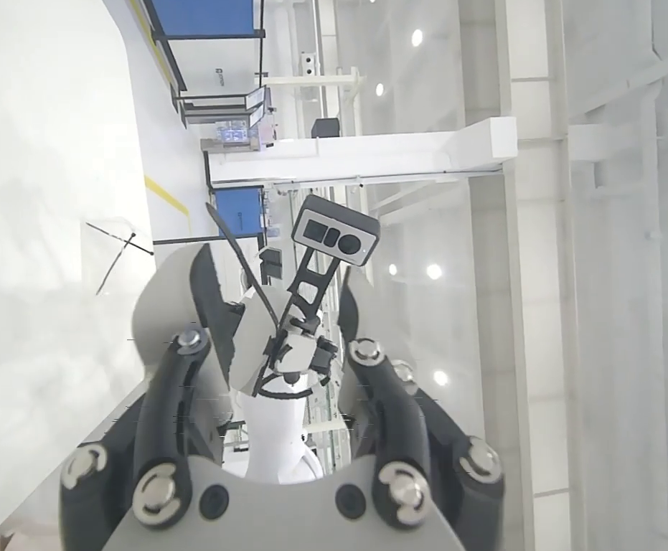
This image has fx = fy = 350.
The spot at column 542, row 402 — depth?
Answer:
Approximately 396.4 cm
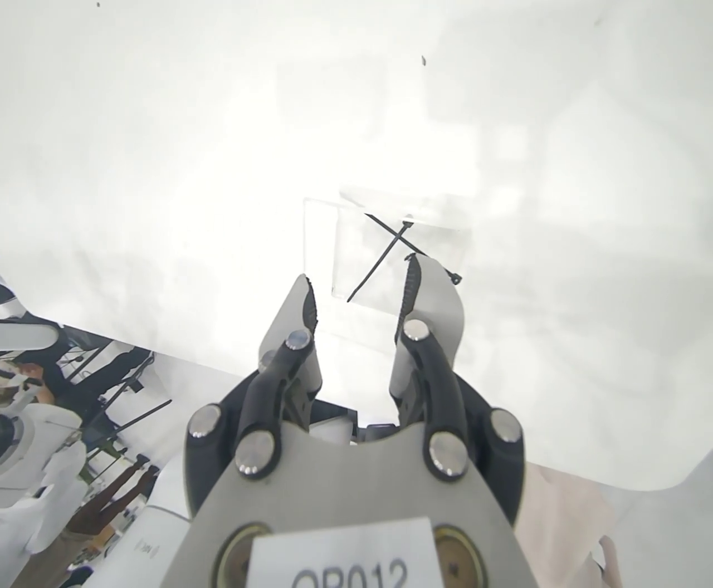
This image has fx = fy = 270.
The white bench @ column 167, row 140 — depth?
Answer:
Approximately 20.6 cm
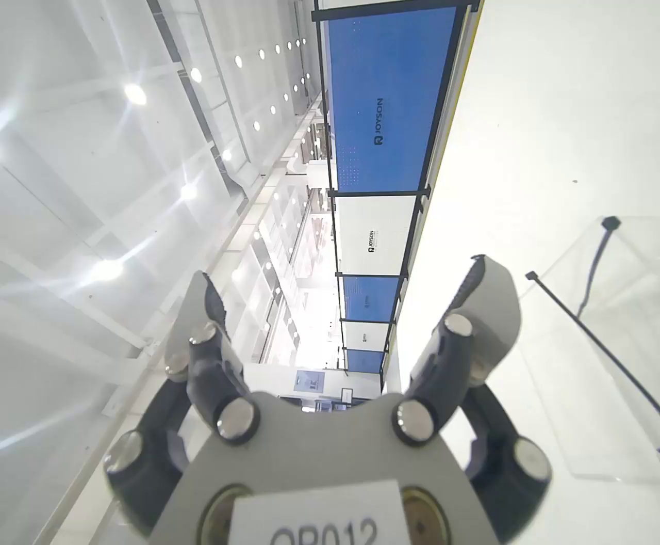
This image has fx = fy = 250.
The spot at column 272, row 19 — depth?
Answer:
Approximately 648.1 cm
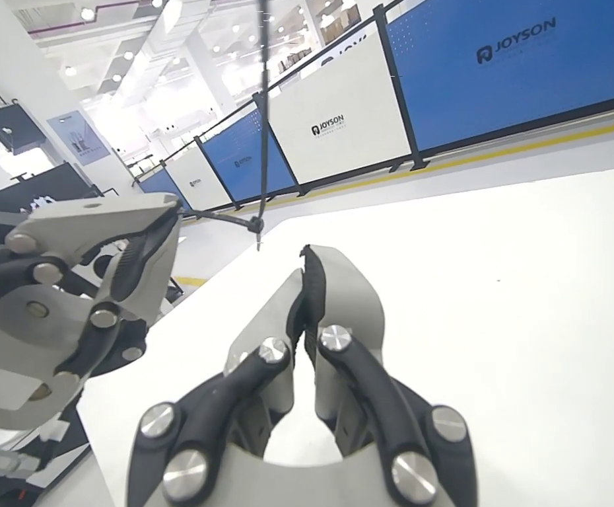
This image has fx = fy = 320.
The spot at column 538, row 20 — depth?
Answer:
Approximately 157.9 cm
